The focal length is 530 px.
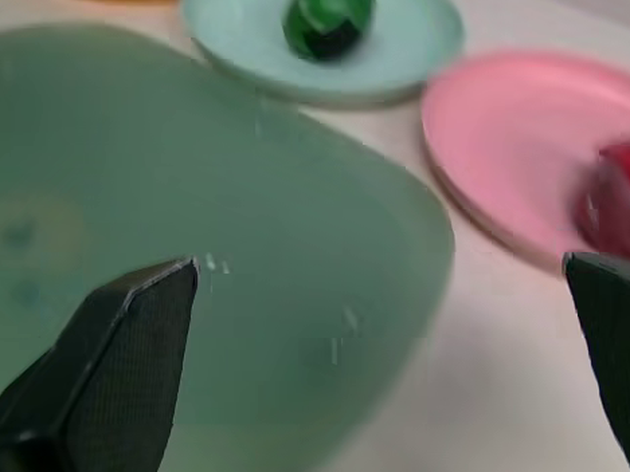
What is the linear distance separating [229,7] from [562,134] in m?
0.242

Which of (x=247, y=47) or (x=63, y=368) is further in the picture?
(x=247, y=47)

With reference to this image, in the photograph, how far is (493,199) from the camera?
0.263 metres

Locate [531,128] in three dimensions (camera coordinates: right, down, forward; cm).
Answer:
(12.9, -6.5, 31.2)

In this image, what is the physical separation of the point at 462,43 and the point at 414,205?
0.482 feet

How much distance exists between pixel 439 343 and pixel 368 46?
0.220 m

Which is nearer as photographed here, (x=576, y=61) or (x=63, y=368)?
(x=63, y=368)

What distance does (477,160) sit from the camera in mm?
285

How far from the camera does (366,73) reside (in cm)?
32.9

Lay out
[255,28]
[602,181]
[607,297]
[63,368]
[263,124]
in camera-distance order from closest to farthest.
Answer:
[63,368], [607,297], [602,181], [263,124], [255,28]

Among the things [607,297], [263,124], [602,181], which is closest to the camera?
[607,297]

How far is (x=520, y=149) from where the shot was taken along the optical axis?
0.298 metres

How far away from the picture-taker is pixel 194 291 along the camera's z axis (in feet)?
0.324

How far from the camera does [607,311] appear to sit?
85 millimetres

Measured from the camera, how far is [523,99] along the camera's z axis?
330 millimetres

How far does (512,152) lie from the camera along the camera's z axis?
29.5 cm

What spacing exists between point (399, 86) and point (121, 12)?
0.205 metres

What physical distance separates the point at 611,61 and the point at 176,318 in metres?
0.411

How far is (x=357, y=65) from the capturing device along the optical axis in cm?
33.6

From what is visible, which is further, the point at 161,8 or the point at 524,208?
the point at 161,8

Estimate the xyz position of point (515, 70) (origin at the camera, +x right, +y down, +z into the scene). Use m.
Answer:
(0.133, -0.111, 0.348)

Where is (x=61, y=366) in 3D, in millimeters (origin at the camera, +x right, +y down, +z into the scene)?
(-30, 15, 64)
